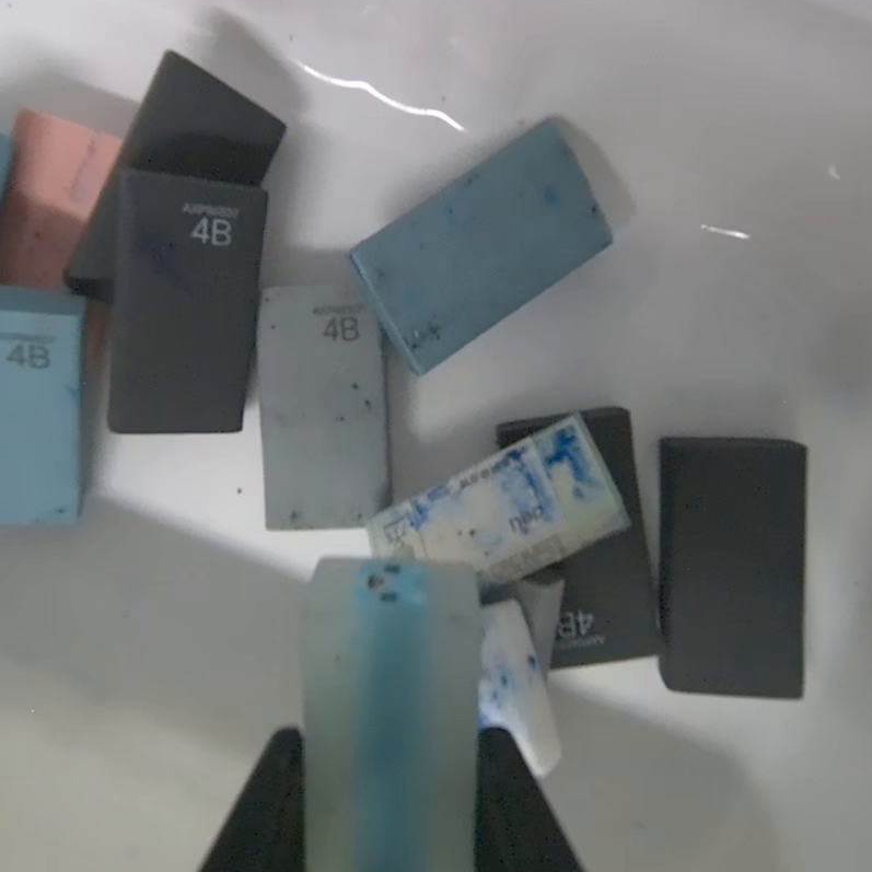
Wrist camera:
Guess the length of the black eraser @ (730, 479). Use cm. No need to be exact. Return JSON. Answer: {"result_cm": 5}
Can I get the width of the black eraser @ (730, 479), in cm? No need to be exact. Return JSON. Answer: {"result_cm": 3}
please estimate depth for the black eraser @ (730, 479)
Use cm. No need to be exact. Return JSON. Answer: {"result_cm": 14}
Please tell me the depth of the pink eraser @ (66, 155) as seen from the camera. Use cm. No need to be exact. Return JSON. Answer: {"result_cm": 14}
